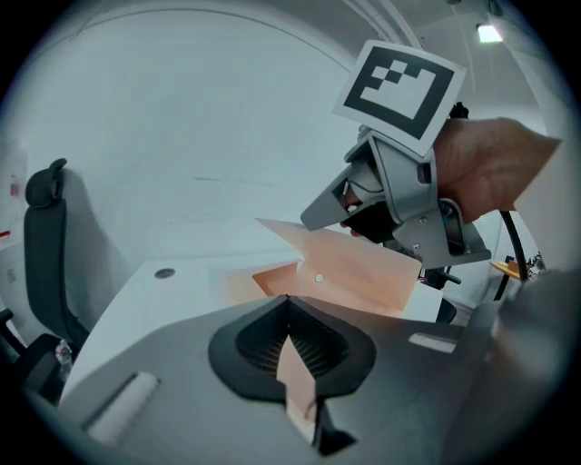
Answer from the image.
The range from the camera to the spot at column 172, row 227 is 0.411 m.
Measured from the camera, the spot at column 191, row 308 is 0.241 m away.
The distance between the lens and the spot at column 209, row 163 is 0.437 m.
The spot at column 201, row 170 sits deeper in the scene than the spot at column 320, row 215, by 0.291 m.
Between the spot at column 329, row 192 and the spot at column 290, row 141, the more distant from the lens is the spot at column 290, row 141.
